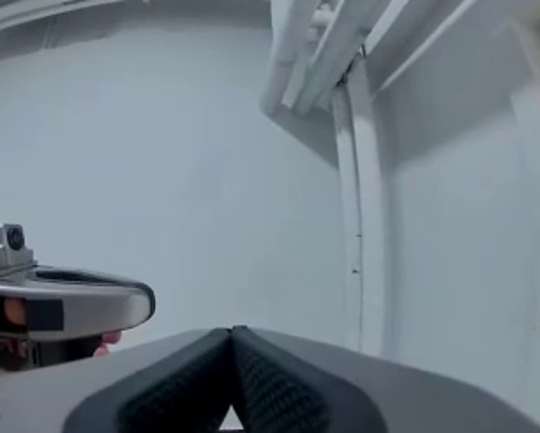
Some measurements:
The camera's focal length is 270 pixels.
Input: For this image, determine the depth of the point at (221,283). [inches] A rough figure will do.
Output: 56 inches
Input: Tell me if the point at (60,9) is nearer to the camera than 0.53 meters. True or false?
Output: false
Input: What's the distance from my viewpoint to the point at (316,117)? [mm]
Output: 1624 millimeters
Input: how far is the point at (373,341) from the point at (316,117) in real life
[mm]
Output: 1282 millimeters
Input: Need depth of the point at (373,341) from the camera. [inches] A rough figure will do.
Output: 42 inches
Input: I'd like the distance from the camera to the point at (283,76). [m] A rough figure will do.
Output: 1.19 meters
